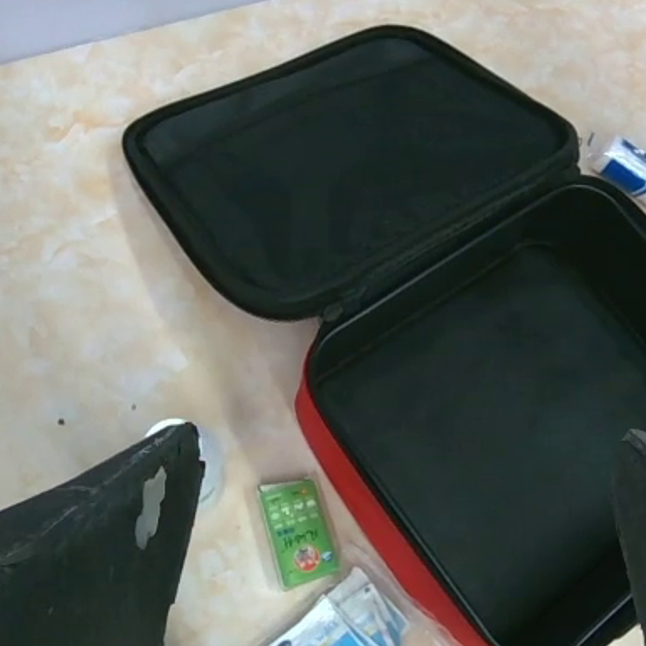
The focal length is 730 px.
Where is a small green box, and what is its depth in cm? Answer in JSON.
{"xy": [295, 518], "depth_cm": 43.5}
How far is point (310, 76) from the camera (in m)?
0.530
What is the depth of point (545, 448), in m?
0.492
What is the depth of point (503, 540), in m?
0.466
